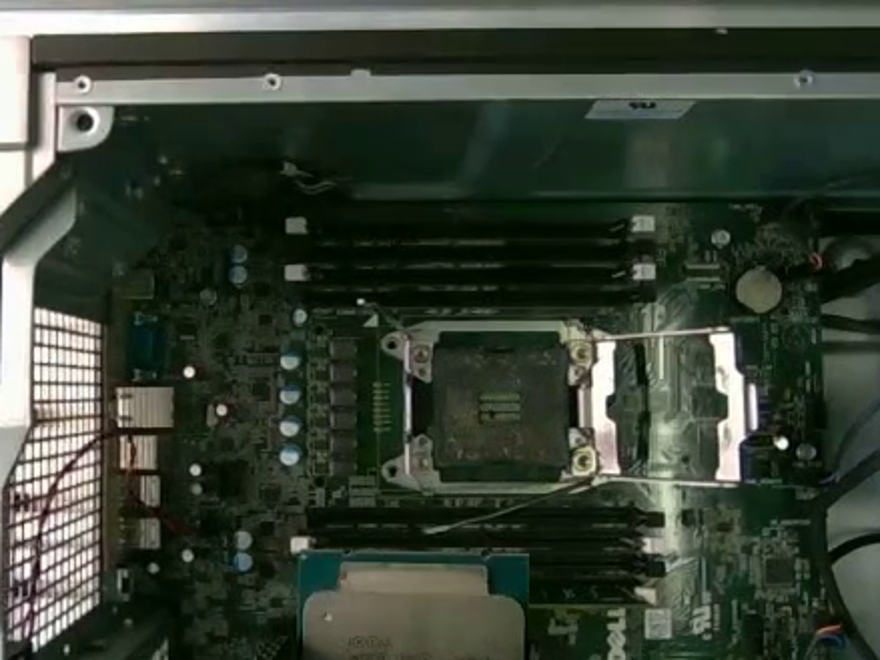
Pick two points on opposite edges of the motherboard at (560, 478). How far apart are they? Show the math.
True size ~ 30.1 cm
Edge pixels: (117, 472), (818, 483)
Size in pixels = sqrt((818 - 117)**2 + (483 - 472)**2) = 701 px
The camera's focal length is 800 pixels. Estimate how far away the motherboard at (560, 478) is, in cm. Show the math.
Depth = focal length * true size / size in pixels = 800 * 30.1 / 701 = 34.4 cm
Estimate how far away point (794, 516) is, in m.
0.346
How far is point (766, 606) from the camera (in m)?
0.345
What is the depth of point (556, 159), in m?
0.291
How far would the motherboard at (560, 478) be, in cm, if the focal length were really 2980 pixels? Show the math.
Depth = focal length * true size / size in pixels = 2980 * 30.1 / 701 = 128.0 cm
